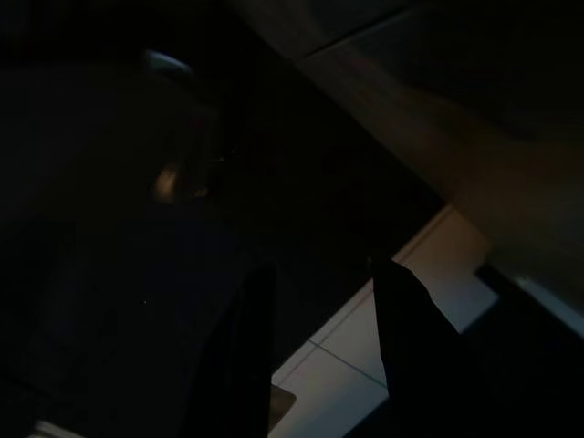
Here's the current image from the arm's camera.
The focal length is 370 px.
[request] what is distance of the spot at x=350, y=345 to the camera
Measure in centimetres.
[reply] 82.7 centimetres
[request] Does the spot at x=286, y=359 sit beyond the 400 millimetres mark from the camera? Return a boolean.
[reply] true
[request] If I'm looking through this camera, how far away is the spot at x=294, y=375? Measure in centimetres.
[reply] 84.9 centimetres
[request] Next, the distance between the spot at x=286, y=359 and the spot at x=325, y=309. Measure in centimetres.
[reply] 15.6 centimetres
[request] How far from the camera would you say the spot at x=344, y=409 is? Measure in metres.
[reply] 0.909 metres
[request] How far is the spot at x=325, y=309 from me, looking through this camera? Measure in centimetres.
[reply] 77.5 centimetres
